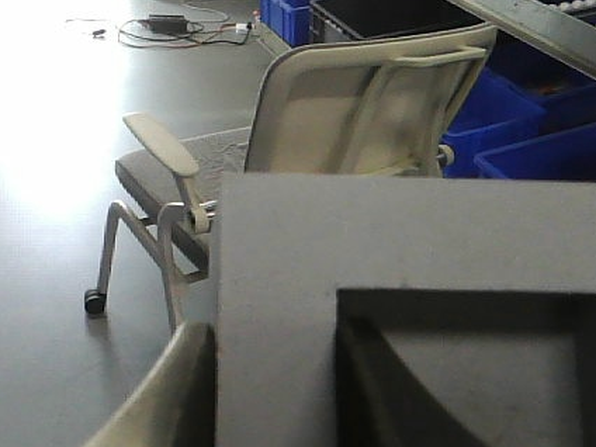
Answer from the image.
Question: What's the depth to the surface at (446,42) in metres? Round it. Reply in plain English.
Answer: 1.0 metres from the camera.

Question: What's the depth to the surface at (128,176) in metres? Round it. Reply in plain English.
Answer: 1.3 metres from the camera.

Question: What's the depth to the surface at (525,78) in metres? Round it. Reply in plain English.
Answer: 2.2 metres from the camera.

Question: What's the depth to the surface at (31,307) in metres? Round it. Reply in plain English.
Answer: 1.6 metres from the camera.

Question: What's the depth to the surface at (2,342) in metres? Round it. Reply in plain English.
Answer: 1.5 metres from the camera.

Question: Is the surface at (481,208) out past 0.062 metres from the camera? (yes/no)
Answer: Yes.

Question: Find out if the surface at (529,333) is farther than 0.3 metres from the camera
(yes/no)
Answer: No.

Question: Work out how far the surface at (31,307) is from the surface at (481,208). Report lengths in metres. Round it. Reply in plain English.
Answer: Around 1.6 metres.

